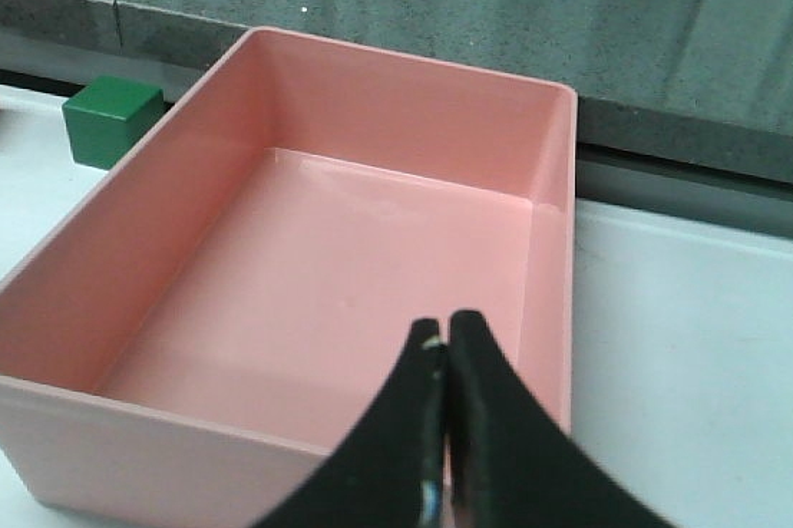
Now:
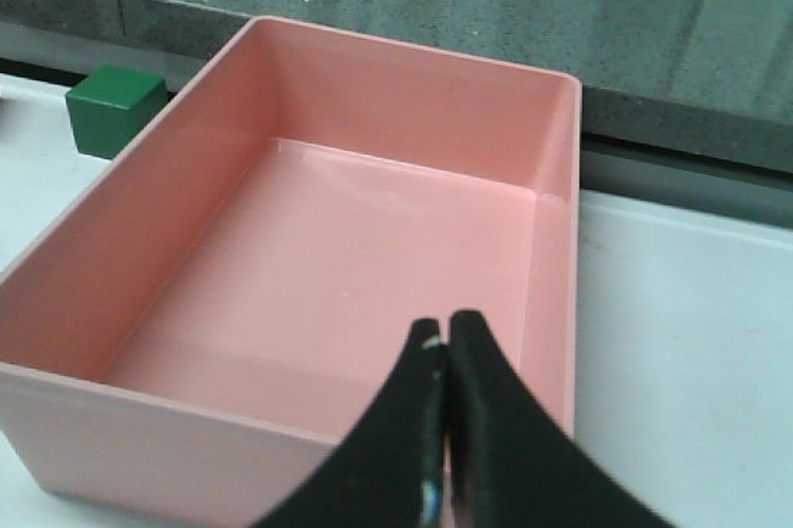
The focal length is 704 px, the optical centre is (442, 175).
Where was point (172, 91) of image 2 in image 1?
[170, 101]
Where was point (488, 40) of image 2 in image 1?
[485, 51]
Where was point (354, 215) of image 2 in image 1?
[352, 226]
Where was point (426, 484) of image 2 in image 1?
on the gripper
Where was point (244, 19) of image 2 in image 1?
[241, 30]
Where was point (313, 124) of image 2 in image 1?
[310, 134]
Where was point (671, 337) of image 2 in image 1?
[668, 347]
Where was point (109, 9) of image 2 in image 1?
[107, 20]
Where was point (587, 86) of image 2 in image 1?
[582, 97]
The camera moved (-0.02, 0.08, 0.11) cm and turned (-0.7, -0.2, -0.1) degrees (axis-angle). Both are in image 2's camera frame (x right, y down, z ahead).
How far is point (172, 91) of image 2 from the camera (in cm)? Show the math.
Match in image 1: (170, 101)
Lens distortion: small
Corrected for the turn = (170, 101) rotated by (0.7, 0.2, 0.1) degrees = (173, 92)
Shift in x = 173 − 172 = 1 px, too small to triangulate
Depth by eye ≈ 57.6 cm
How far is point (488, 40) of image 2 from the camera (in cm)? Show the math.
Match in image 1: (485, 51)
Lens distortion: small
Corrected for the turn = (485, 51) rotated by (0.7, 0.2, 0.1) degrees = (488, 42)
Shift in y = 42 − 40 = 2 px, too small to triangulate
Depth by eye ≈ 55.2 cm
